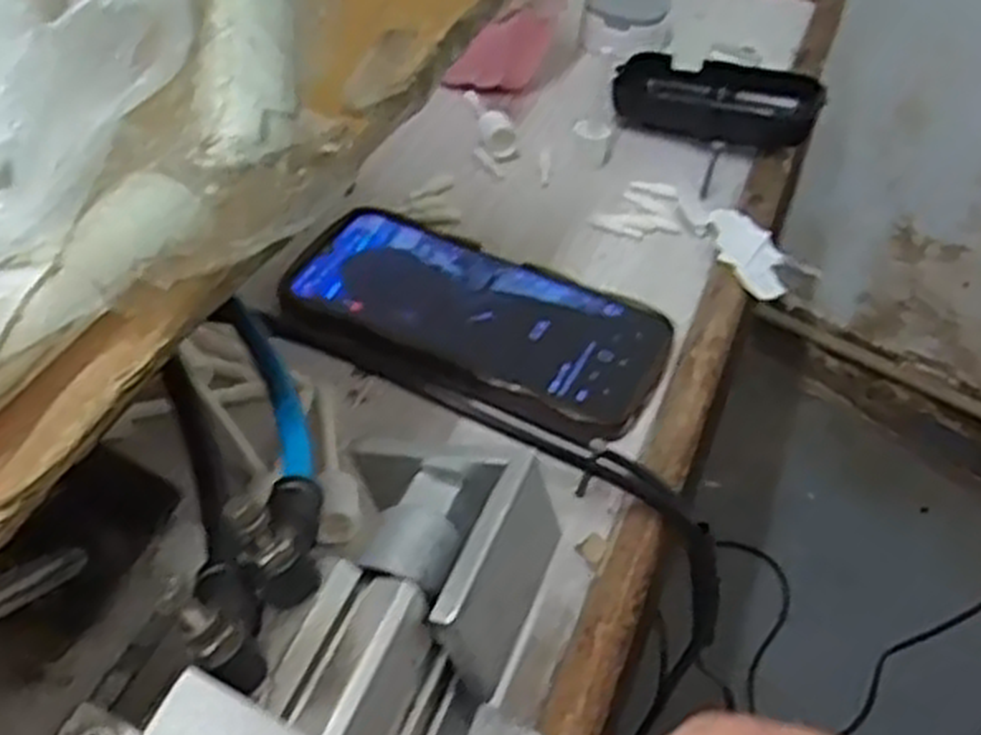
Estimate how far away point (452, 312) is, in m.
0.44
